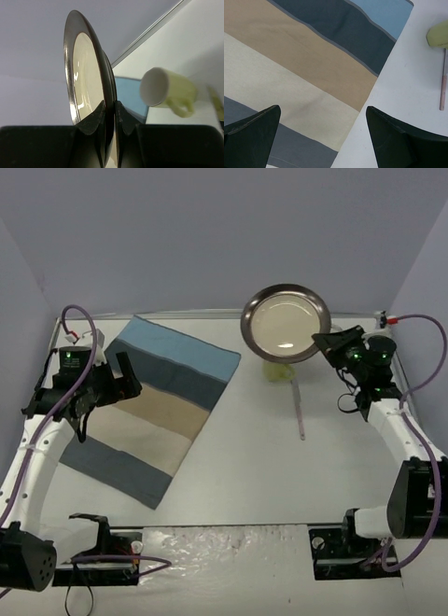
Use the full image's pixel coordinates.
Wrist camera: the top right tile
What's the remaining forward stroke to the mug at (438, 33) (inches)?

11.5 in

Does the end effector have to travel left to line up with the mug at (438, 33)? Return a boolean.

False

